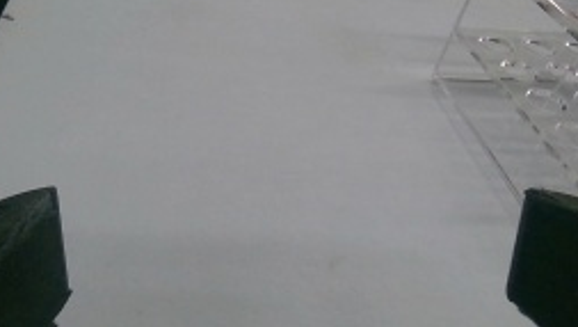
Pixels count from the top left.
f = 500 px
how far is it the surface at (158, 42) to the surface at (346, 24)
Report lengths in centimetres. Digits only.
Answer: 12.2
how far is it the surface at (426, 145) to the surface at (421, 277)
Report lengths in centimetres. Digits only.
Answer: 8.2
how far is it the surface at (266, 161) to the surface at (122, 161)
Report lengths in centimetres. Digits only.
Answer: 6.2
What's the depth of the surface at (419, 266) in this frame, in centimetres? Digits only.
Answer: 19.0
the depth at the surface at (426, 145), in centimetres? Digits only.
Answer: 24.8
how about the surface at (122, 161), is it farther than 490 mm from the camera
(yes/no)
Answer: no
